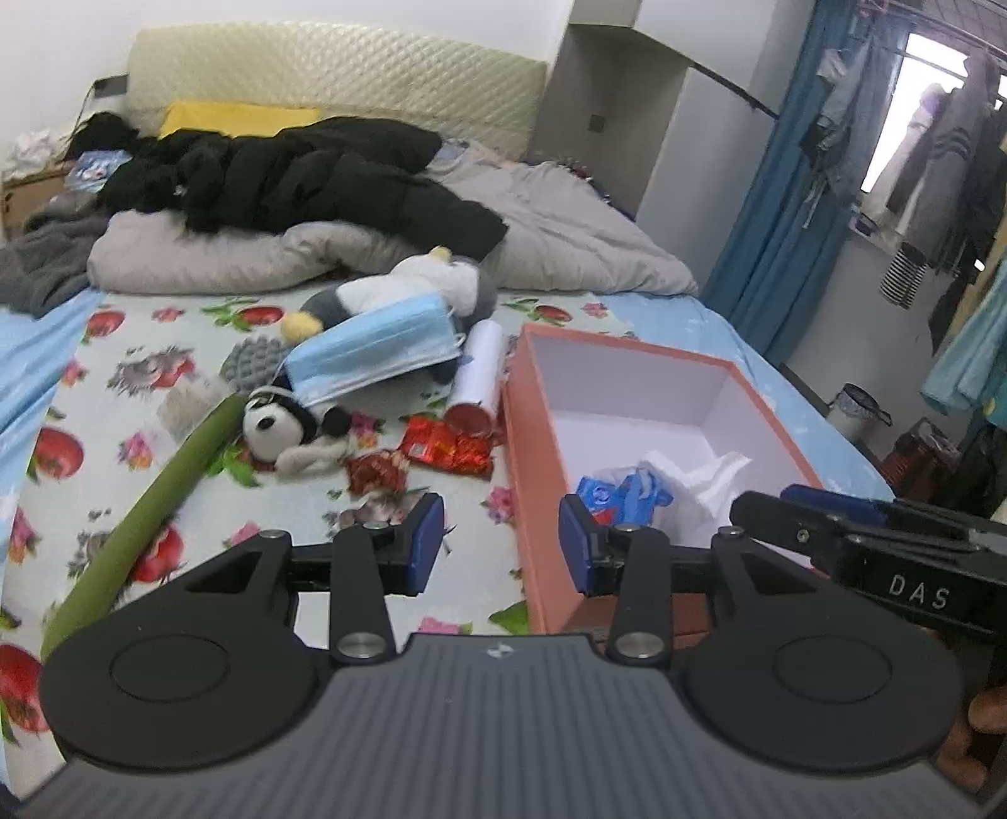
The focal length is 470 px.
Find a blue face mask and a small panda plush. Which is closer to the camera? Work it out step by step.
Blue face mask: at (403, 336), depth ~ 47.3 cm
Small panda plush: at (284, 433), depth ~ 41.2 cm
Comparison: 41.2 < 47.3
Closer to the camera: small panda plush
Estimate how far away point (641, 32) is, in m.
1.378
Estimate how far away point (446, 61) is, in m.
1.608
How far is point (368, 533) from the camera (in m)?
0.099
